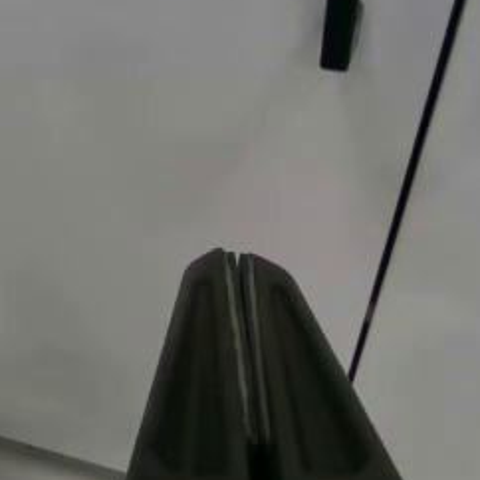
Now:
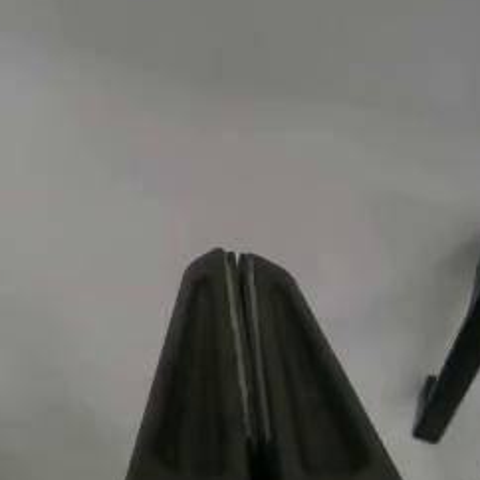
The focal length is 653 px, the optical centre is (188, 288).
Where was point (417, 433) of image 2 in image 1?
[324, 64]
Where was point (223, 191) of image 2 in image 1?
out of view
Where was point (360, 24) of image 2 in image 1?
out of view
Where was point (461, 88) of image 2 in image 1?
out of view
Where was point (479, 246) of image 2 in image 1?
out of view
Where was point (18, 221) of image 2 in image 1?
out of view
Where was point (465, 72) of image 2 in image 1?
out of view
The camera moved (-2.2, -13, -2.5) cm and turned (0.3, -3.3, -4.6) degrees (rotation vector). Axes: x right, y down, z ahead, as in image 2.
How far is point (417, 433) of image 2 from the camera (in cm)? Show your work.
In image 1: (324, 64)
Lens distortion: small
Corrected for the turn = (324, 64) rotated by (-0.3, 3.3, 4.6) degrees = (381, 78)
Parallax in y = 78 - 433 = -355 px
Pixels from centre = 78 - 288 = -210 px
Depth = (focal length · move down - pixels from centre · move ahead) / parallax = (653 · (-13) - (-210) · (-2.5)) / (-355) = (-8489 - 525) / (-355) = -9014 / (-355) = 25.4 cm
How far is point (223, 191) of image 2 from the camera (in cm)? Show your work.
In image 1: out of view, so can't triangulate
Depth by eye ≈ 22.7 cm
